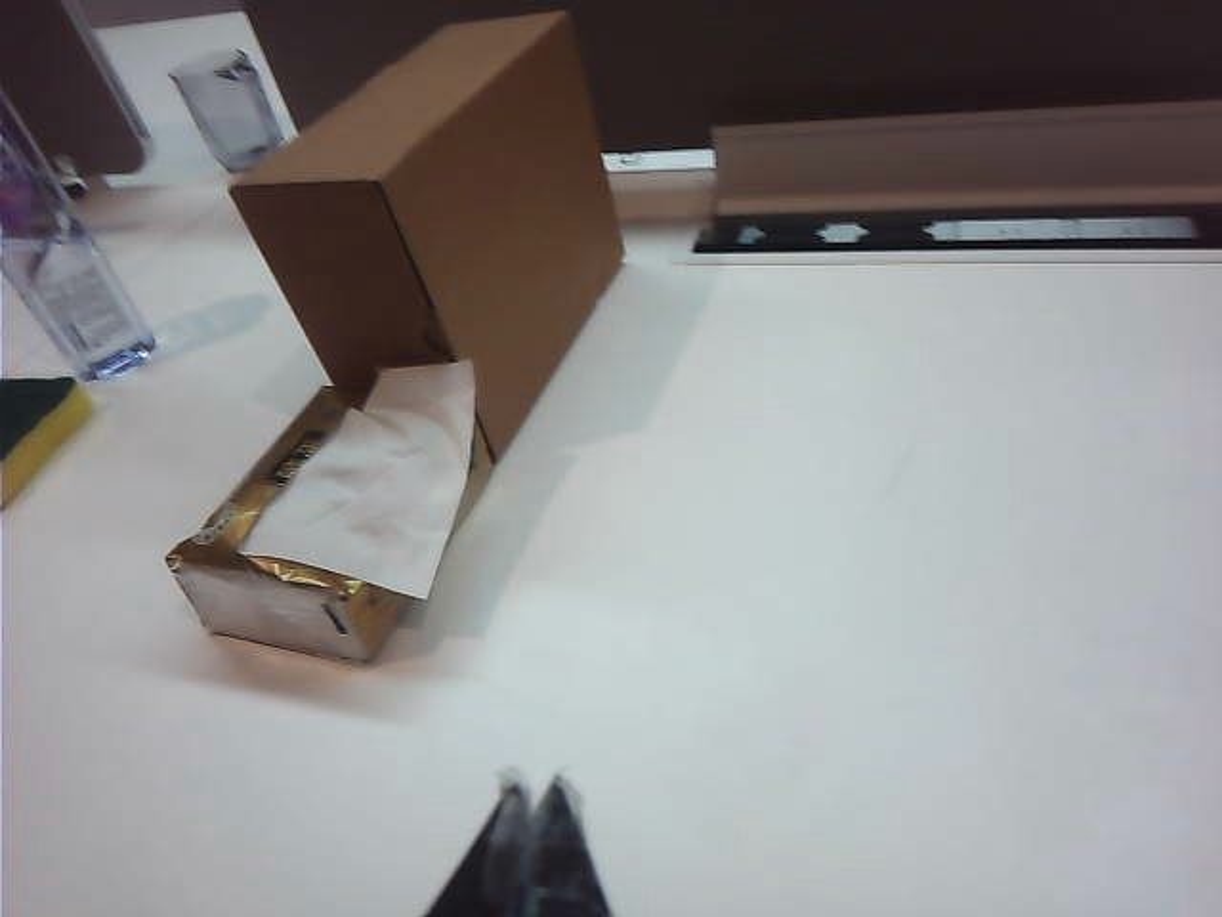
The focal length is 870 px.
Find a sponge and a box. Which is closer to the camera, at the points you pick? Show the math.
Sponge: at (44, 411), depth ≈ 58.7 cm
Box: at (434, 224), depth ≈ 43.2 cm
Compare the depths: 43.2 < 58.7
Closer: box
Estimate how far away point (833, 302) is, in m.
0.58
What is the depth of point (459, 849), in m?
0.33
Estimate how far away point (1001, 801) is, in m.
0.32
